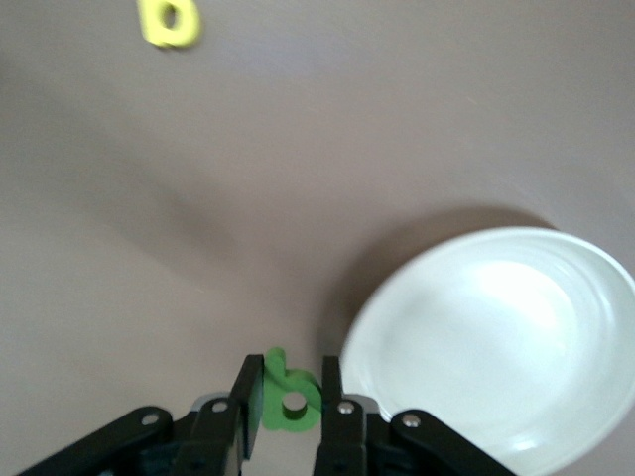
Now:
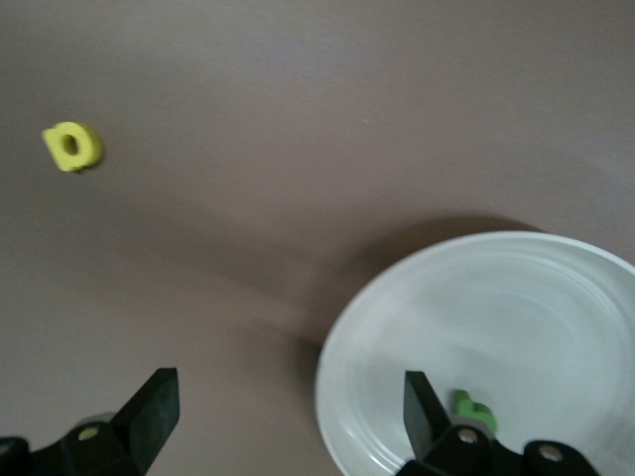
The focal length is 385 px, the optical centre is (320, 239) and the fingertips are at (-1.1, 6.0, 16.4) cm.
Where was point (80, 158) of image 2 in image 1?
[175, 34]
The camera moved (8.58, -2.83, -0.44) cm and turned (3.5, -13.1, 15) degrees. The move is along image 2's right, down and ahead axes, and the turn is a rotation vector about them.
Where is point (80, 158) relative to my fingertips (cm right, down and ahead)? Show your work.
Same point in image 1: (175, 34)
Lens distortion: small
Without the rotation = (175, 34) rotated by (-3.5, 13.1, -15) degrees = (231, 105)
Parallax in x = 231 - 80 = 151 px
Pixels from centre = 231 - 320 = -89 px
Depth = (focal length * move right - pixels from centre * move ahead) / parallax = (385 * 8.58 - (-89) * (-0.44)) / 151 = (3303.3 - 39.16) / 151 = 3264.14 / 151 = 21.6 cm
Right of the camera = (x - centre x) * depth / focal length = (80 - 320) * 21.6 / 385 = -13.5 cm
Down from the camera = (y - centre y) * depth / focal length = (158 - 239) * 21.6 / 385 = -4.5 cm
Offset = (right, down, depth) - fingertips = (-13.5, -4.5, 21.6) - (-1.1, 6.0, 16.4) = (-12.4, -10.5, 5.2) cm
Would closing now pinch that exact spot? no
